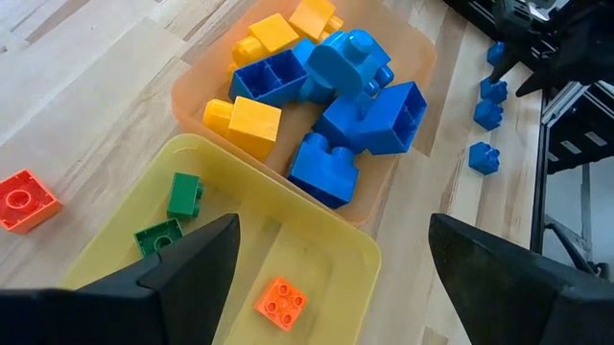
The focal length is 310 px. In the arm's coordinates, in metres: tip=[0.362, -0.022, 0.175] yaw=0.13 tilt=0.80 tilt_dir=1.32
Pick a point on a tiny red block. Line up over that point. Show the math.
Tiny red block: pixel (25, 199)
Spot straight below the gripper: (244, 271)
Offset right in the picture: about -0.159 m
Offset up in the picture: about 0.040 m
Picture right, in the arm's axes = (cos(yaw), sin(yaw)) = (cos(0.13), sin(0.13)) = (0.992, 0.130)
Picture up, in the arm's axes = (-sin(yaw), cos(yaw)) = (-0.130, 0.992)
Move = offset right * picture right + offset up * picture up = -0.159 * (0.992, 0.130) + 0.040 * (-0.130, 0.992) = (-0.163, 0.019) m
Target = tip + move = (0.362, -0.022) + (-0.163, 0.019) = (0.199, -0.003) m
Distance to move = sqrt((-0.163)^2 + 0.019^2) = 0.164 m
Lined up already (within 0.02 m)? 0.164 >= 0.02, so no
